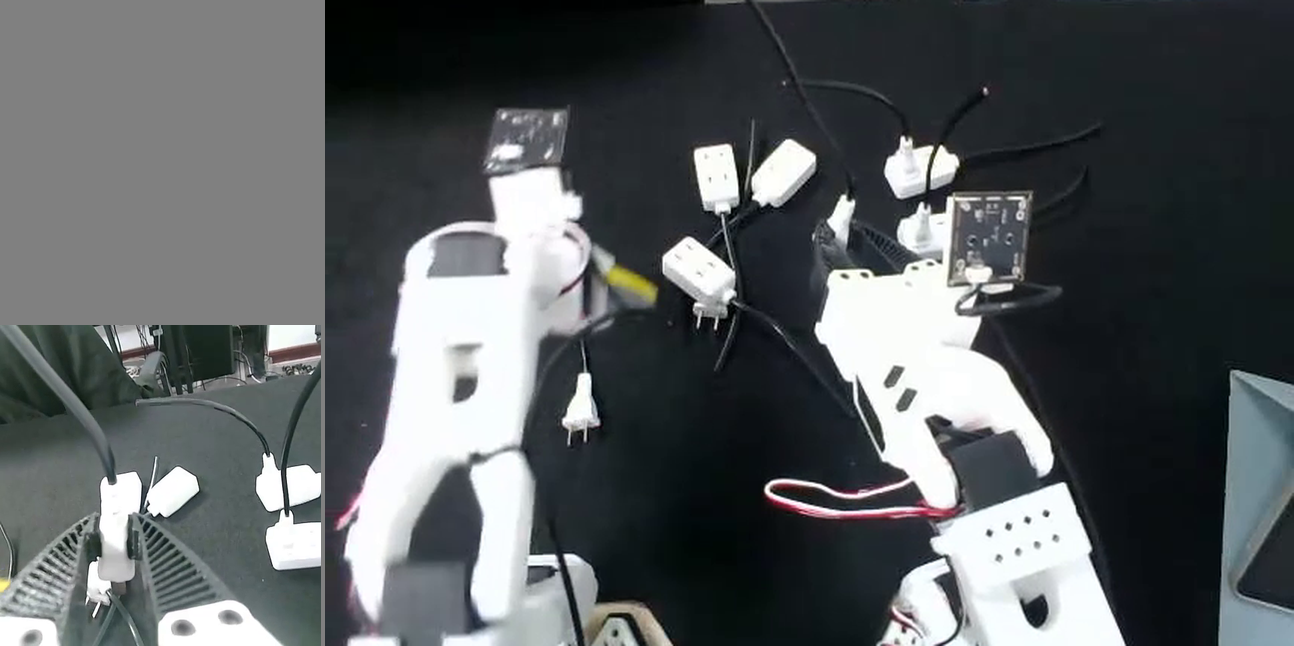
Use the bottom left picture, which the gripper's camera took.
pixel x=74, y=491 range from camera = 36 cm
measured depth of pixel x=256, y=581 = 25 cm
pixel x=258, y=397 rearward offset from pixel x=151, y=497 = 8 cm
pixel x=80, y=468/pixel x=223, y=563 farther from lens = pixel x=80, y=468
